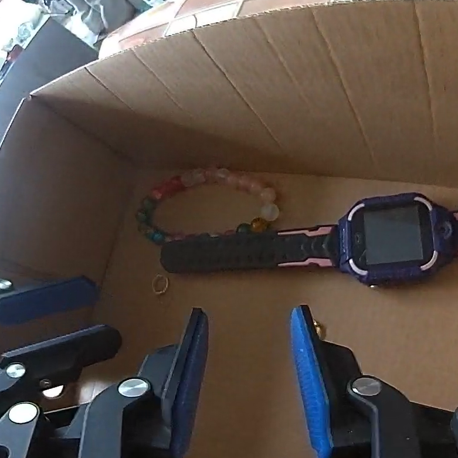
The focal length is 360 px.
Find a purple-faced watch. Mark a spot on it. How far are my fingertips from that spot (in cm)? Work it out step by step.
Where the fingertips would meet: pixel (253, 332), depth ≈ 12.9 cm
Purple-faced watch: pixel (387, 239), depth ≈ 15.6 cm
Ahead = object depth - fingertip depth = 15.6 - 12.9 = 2.7 cm
Right of the fingertips ≈ 6.2 cm
Down from the fingertips ≈ -3.3 cm
Distance = sqrt(ahead^2 + right^2 + down^2) = sqrt(2.7^2 + 6.2^2 + (-3.3)^2) = 7.5 cm
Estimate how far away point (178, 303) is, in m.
0.221
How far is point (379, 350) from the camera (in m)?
0.156
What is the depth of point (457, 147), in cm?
12.8
